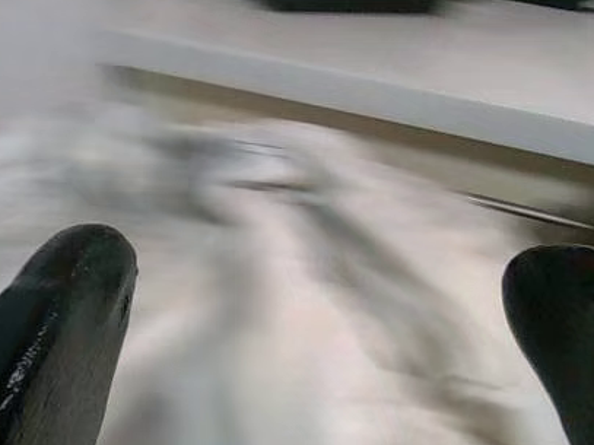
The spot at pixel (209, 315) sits 0.238 meters from the camera.
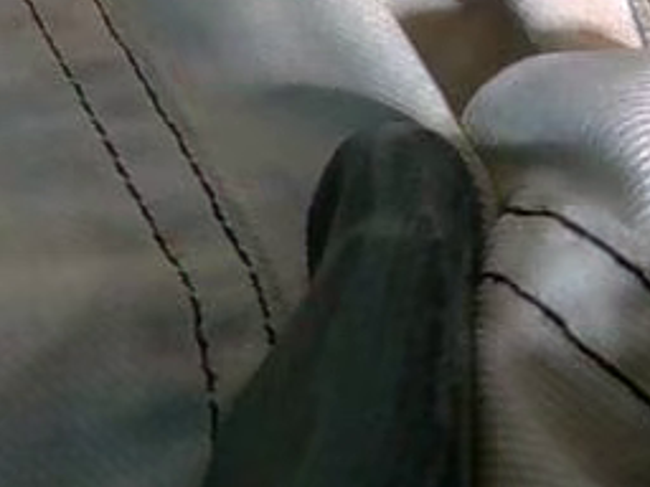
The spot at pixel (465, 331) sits 0.070 meters from the camera.
